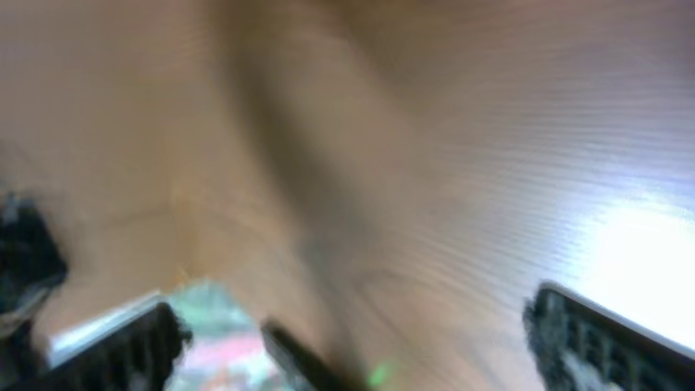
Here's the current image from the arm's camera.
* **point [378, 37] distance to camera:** 226mm
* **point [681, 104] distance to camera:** 123mm
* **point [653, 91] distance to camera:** 128mm
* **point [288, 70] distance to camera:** 329mm
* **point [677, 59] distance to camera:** 121mm
